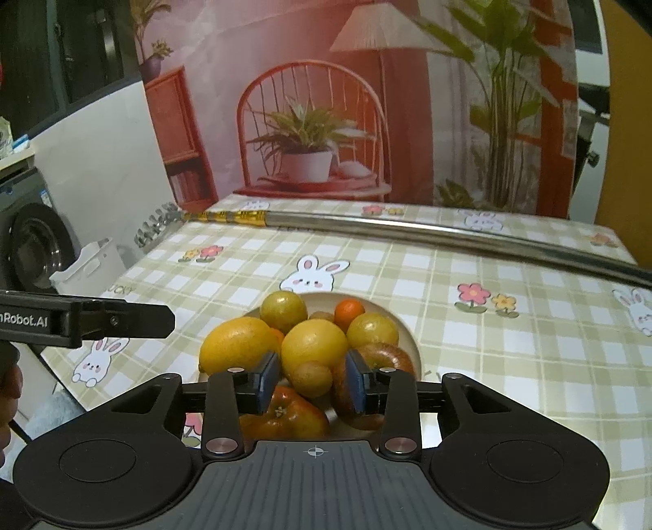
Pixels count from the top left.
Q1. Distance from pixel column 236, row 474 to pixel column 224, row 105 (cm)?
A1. 90.3

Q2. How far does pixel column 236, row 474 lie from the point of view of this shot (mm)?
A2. 48

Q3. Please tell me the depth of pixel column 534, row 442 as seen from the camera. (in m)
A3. 0.048

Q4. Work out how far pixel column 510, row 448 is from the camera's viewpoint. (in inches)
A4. 1.9

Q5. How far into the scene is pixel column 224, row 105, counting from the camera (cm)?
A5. 72.9

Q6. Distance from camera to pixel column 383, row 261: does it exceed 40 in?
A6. no

